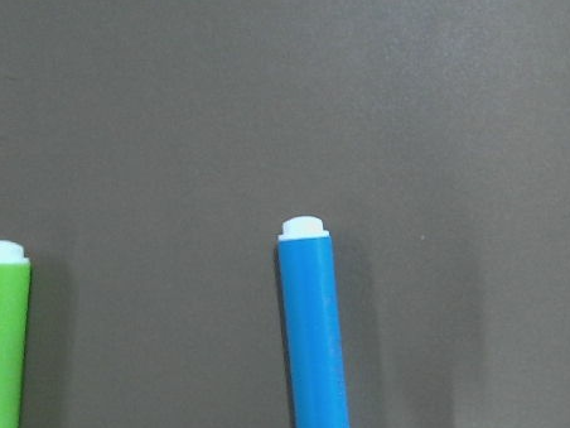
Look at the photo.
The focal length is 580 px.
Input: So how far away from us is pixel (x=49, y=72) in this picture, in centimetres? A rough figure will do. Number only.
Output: 18
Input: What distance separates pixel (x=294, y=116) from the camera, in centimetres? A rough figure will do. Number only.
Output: 17
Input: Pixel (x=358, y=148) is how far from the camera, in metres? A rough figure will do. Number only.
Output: 0.17
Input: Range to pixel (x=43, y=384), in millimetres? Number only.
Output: 172
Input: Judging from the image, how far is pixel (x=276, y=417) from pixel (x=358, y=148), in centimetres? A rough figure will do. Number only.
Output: 8
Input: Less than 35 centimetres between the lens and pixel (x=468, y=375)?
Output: yep
